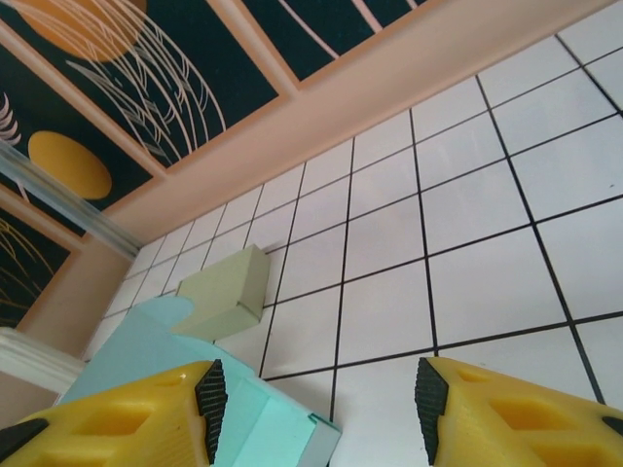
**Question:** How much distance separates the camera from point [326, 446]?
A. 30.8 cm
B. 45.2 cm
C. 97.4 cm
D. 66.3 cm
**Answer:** A

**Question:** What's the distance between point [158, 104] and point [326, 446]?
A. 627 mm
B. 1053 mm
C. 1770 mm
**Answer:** A

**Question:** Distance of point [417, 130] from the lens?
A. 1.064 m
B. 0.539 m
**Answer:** B

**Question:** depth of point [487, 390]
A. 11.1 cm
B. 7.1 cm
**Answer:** B

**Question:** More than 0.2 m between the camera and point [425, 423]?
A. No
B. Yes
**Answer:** A

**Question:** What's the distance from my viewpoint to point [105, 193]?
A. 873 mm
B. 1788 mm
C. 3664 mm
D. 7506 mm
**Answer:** A

